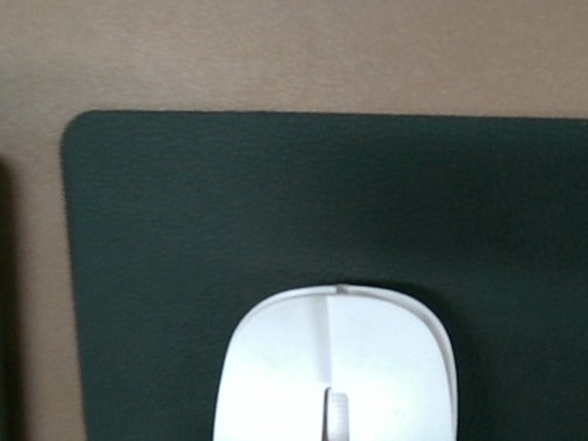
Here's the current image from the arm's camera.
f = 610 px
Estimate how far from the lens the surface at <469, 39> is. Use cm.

Around 14.5 centimetres.

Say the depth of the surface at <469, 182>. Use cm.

Around 14.8 centimetres.

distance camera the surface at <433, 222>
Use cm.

Around 15.1 centimetres.

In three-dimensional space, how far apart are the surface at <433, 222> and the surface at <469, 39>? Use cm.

Around 4.5 centimetres.

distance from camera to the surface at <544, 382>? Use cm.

Around 14.9 centimetres.

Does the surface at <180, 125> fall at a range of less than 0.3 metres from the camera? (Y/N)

Y.

